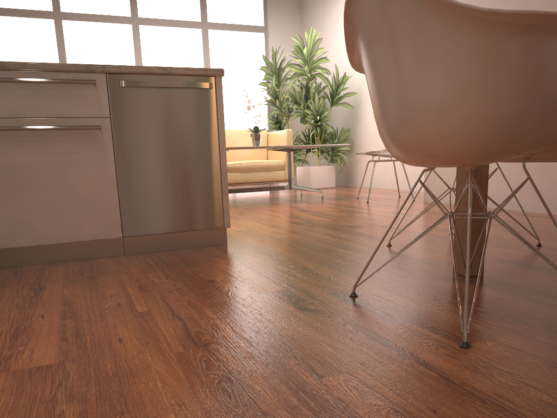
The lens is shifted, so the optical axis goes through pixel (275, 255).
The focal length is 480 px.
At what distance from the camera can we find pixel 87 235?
7.57 feet

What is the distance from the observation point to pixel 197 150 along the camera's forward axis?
7.98 ft

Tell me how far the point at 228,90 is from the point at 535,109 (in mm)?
6978

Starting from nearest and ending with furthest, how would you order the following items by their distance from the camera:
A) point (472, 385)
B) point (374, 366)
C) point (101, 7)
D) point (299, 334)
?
point (472, 385)
point (374, 366)
point (299, 334)
point (101, 7)

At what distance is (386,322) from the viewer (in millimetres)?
1307

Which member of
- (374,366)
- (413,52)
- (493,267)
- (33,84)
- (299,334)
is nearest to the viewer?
(374,366)

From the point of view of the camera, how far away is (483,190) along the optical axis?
5.55ft

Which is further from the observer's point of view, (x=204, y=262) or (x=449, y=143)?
(x=204, y=262)

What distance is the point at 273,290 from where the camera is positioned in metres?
1.66

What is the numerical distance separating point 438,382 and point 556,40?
77 centimetres

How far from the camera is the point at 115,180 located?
231 centimetres

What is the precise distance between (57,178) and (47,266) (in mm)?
411

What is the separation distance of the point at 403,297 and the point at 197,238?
1316 mm

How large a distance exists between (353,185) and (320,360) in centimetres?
606

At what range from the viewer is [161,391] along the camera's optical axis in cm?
96

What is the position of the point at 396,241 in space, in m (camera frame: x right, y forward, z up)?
(0.63, 2.50, 0.07)

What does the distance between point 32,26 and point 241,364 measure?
702cm

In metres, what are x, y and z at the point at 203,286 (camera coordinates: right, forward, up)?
(-0.26, 1.75, -0.11)

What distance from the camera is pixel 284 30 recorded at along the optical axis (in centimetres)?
774

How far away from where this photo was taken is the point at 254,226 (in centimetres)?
326

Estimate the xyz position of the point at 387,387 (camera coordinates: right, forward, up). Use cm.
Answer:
(22, 94, -26)

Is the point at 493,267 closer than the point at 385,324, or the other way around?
the point at 385,324

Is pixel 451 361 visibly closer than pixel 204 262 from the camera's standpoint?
Yes
